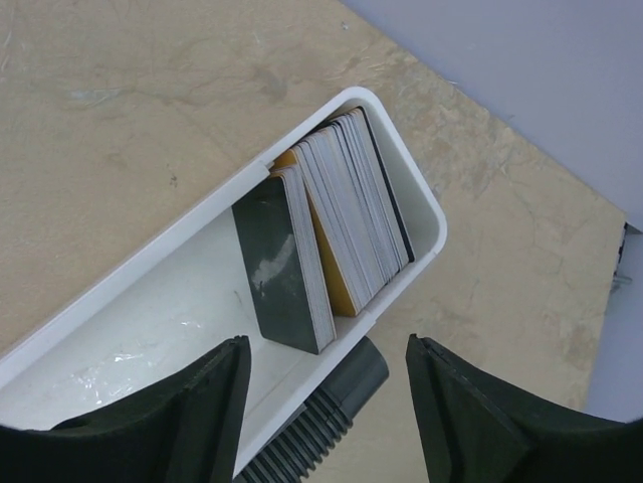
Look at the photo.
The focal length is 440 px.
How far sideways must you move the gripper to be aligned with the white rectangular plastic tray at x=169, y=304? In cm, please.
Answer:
Best guess: 8 centimeters left.
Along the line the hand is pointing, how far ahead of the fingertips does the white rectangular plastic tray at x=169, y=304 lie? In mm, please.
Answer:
That'd be 61 millimeters.
